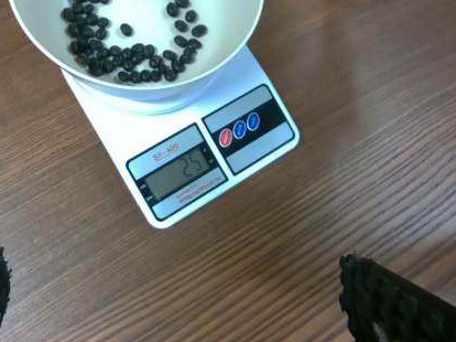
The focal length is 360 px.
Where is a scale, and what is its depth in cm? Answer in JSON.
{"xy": [190, 143], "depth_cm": 29.5}
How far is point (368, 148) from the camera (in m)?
0.339
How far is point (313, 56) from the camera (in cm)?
35.2
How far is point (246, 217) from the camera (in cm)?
31.0
